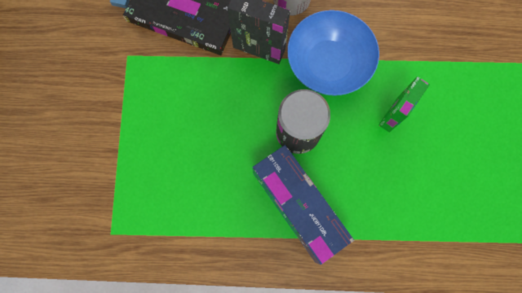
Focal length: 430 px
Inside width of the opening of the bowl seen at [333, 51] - 146 mm
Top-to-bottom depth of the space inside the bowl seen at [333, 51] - 35 mm
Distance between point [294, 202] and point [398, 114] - 201 mm
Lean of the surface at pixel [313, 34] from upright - 56°
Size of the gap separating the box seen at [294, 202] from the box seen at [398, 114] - 158 mm
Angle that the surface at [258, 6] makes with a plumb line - 90°
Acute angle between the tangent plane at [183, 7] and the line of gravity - 90°
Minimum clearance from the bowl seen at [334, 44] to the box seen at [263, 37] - 5 mm
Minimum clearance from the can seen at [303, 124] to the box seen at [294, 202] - 7 mm
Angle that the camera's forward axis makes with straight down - 12°
